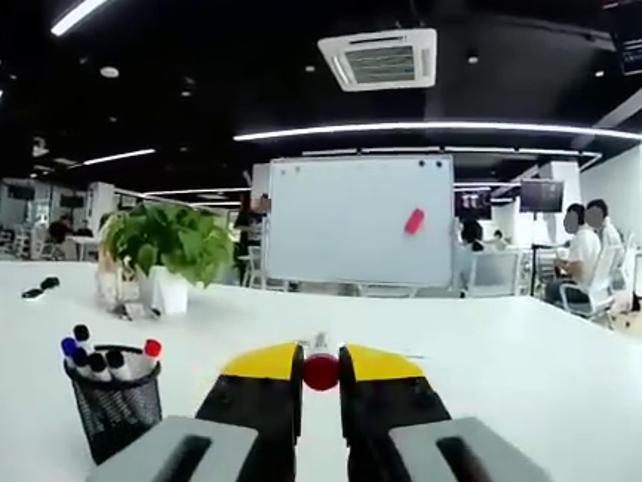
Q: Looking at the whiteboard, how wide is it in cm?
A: 58.5 centimetres
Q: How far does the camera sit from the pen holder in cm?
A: 16.4 centimetres
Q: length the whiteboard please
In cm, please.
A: 88.4 centimetres
